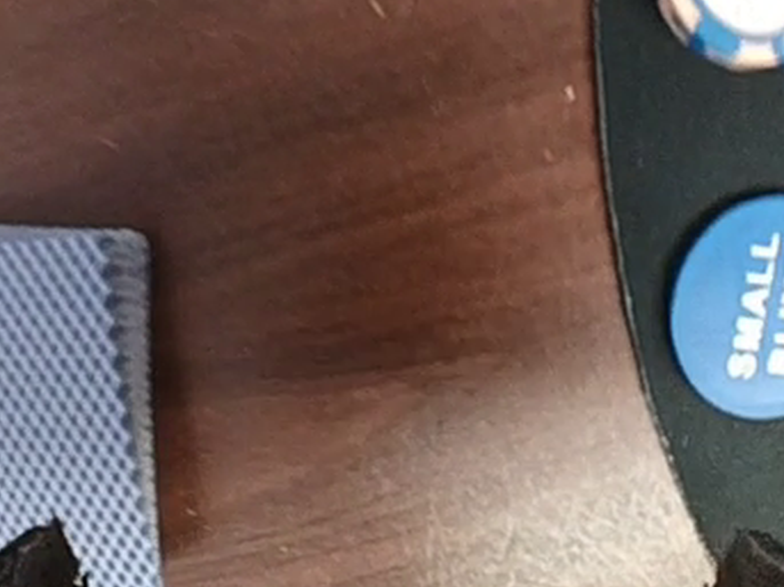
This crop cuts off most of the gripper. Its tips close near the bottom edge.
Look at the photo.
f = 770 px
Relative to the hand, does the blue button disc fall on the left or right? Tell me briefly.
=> Right, as far as I can tell.
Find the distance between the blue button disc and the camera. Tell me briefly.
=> Depth: 14.9 cm.
